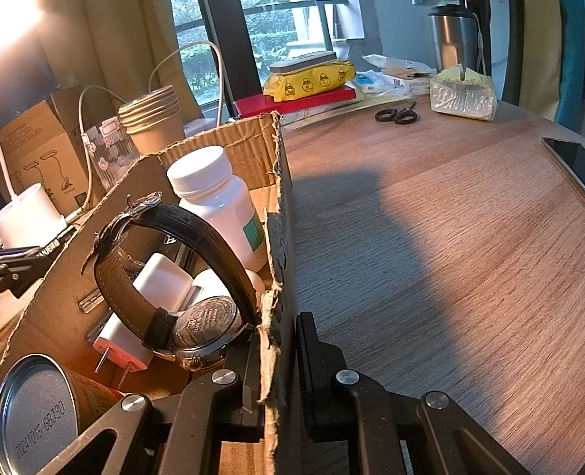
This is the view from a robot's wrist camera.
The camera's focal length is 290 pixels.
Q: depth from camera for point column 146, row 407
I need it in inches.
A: ~2.4 in
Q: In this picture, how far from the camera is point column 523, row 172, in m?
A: ~0.219 m
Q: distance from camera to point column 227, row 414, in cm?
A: ~6.6 cm
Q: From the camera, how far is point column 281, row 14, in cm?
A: ~179.3 cm
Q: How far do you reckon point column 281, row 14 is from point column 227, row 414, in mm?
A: ~2488 mm
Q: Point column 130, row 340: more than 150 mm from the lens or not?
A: no
